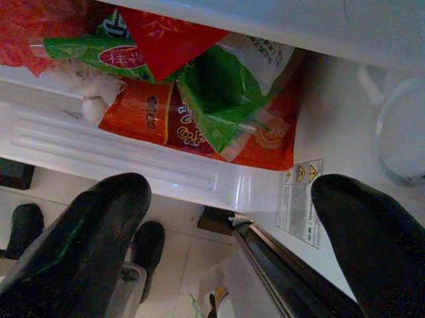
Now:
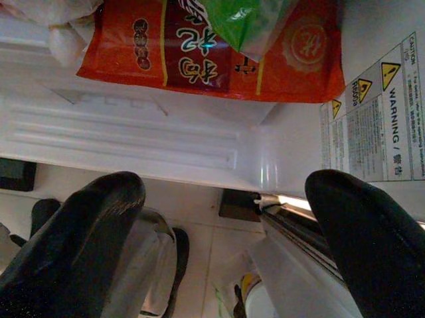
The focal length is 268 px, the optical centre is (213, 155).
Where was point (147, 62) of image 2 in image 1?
[153, 125]
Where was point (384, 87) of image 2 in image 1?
[309, 181]
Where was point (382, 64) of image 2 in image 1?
[310, 166]
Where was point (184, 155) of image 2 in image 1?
[172, 175]
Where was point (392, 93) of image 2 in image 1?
[311, 188]
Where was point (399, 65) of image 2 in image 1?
[316, 173]
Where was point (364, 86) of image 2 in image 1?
[302, 172]
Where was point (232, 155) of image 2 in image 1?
[213, 178]
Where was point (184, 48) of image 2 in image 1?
[183, 120]
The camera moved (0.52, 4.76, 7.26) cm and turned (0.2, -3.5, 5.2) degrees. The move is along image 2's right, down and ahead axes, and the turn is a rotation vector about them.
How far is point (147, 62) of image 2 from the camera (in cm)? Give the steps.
Match in image 1: (153, 125)
Lens distortion: small
Corrected for the turn = (153, 125) rotated by (-0.2, 3.5, -5.2) degrees = (168, 131)
Shift in y = 131 - 62 = 69 px
Pixels from centre = 131 - 155 = -24 px
Depth = (focal length * move down - pixels from centre * move ahead) / shift = (268 * 4.76 - (-24) * 7.26) / 69 = (1275.68 - (-174.24)) / 69 = 1449.92 / 69 = 21.0 cm
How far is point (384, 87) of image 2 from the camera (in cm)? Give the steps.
Match in image 1: (309, 181)
Lens distortion: small
Corrected for the turn = (309, 181) rotated by (-0.2, 3.5, -5.2) degrees = (330, 173)
Shift in y = 173 - 87 = 86 px
Pixels from centre = 173 - 155 = 18 px
Depth = (focal length * move down - pixels from centre * move ahead) / shift = (268 * 4.76 - 18 * 7.26) / 86 = (1275.68 - 130.68) / 86 = 1145 / 86 = 13.3 cm
